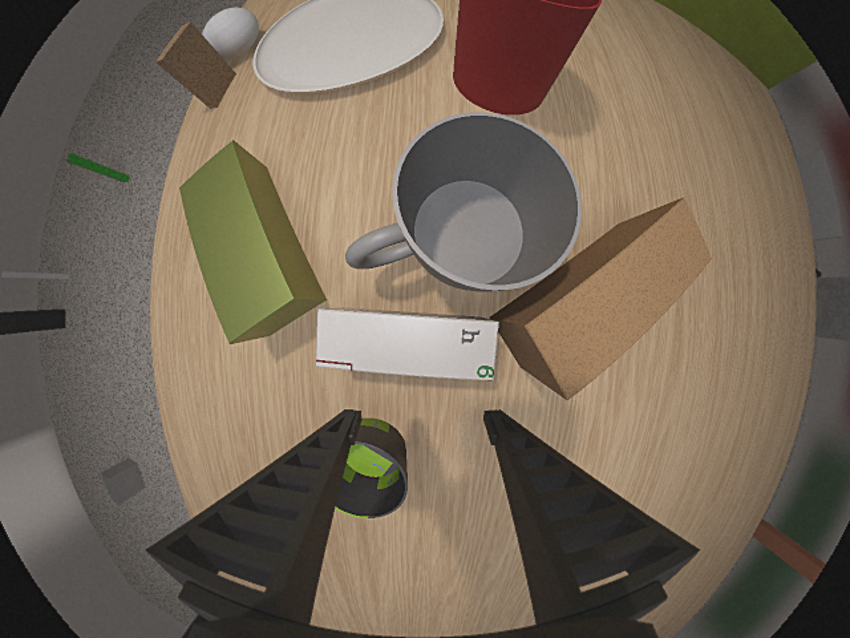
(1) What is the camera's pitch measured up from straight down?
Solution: 3 degrees
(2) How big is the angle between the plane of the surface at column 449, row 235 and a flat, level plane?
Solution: 0 degrees
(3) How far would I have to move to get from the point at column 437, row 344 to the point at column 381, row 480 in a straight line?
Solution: 5 in
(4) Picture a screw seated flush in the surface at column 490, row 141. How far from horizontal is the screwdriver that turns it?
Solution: 2 degrees
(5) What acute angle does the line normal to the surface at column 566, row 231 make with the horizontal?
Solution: 1 degree
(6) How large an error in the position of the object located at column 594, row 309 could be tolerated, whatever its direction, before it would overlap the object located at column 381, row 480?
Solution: 4 in
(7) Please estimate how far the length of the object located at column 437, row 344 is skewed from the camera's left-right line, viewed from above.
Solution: 4 degrees
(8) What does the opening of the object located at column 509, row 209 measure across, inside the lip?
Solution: 3 in
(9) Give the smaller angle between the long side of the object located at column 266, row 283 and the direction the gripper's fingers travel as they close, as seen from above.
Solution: 61 degrees
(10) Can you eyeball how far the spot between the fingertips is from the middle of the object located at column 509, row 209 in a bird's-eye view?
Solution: 4 in
